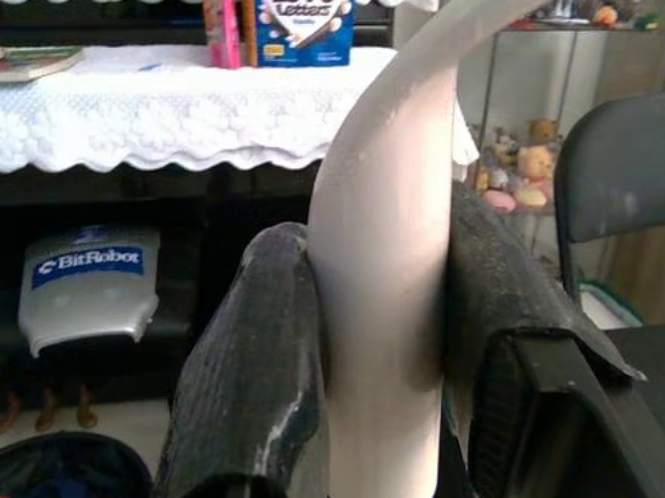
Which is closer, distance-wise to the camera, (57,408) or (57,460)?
(57,460)

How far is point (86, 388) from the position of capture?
3.635 feet

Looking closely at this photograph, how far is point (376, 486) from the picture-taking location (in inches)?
3.70

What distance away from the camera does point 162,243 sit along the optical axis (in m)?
0.845

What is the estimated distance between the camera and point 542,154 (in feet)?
3.931

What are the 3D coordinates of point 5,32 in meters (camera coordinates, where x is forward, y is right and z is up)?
(0.802, -0.507, 0.336)

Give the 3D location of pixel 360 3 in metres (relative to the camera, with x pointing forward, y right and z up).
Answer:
(0.859, 0.046, 0.400)

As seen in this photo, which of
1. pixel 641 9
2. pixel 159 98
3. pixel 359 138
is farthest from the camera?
pixel 641 9

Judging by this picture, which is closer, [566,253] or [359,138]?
[359,138]

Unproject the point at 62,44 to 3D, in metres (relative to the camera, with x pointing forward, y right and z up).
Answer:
(0.816, -0.424, 0.322)

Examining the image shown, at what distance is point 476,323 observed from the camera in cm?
6.7

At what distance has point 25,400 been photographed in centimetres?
109.6

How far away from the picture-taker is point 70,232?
0.785m

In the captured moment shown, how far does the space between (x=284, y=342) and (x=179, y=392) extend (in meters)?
0.014

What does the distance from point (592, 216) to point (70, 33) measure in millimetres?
814

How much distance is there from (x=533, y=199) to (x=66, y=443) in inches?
38.39

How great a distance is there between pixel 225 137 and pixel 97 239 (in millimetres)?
276

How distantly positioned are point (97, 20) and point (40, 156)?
321mm

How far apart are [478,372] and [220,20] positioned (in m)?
0.676

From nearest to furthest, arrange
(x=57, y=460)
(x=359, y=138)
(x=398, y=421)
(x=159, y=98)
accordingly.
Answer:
(x=359, y=138) < (x=398, y=421) < (x=159, y=98) < (x=57, y=460)

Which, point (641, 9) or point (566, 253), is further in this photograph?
point (641, 9)

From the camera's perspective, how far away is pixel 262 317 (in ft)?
0.212

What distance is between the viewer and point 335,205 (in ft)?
0.232
